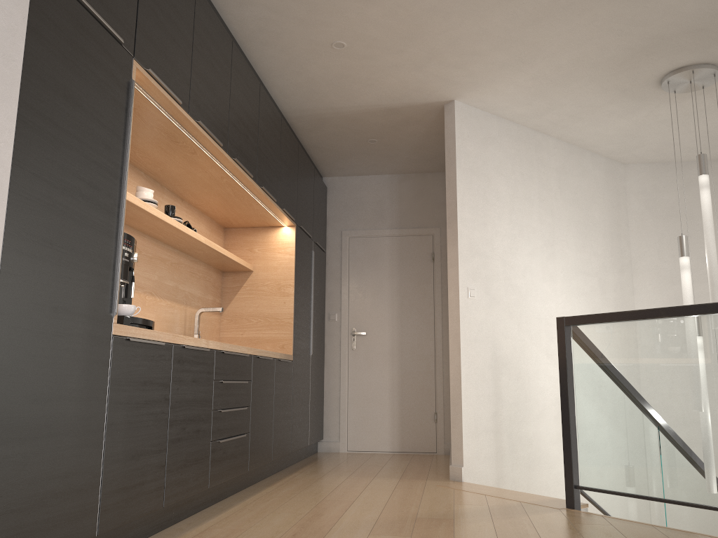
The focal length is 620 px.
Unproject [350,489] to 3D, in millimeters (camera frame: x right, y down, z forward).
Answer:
(-49, 1346, 3795)

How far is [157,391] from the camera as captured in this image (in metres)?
2.59

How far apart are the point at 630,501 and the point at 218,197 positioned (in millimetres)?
3163

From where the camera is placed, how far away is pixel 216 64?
334 cm

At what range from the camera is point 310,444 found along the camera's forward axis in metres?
5.34

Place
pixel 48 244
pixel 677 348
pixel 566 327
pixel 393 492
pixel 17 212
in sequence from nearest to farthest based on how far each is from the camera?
pixel 17 212, pixel 48 244, pixel 677 348, pixel 566 327, pixel 393 492

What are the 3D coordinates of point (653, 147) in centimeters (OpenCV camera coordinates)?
(260, -107, 548)

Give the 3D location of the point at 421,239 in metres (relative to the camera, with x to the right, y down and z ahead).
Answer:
(0.61, -0.29, 6.06)

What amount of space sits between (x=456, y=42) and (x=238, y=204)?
183 cm

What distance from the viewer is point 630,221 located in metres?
5.80

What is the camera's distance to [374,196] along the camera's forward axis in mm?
6214

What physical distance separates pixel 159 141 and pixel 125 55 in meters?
0.89

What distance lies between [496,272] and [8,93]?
3510 millimetres

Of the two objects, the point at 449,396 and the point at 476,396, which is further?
the point at 449,396

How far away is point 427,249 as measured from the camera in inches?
238

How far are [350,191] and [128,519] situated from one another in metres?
4.35

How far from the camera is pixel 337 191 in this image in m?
6.28

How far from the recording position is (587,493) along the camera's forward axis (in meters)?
3.33

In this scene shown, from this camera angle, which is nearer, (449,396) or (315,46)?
(315,46)

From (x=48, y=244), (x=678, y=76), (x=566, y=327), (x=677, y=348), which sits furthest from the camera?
(x=678, y=76)

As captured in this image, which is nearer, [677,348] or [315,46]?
[677,348]

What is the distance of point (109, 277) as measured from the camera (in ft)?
7.38

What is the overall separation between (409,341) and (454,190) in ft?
6.24
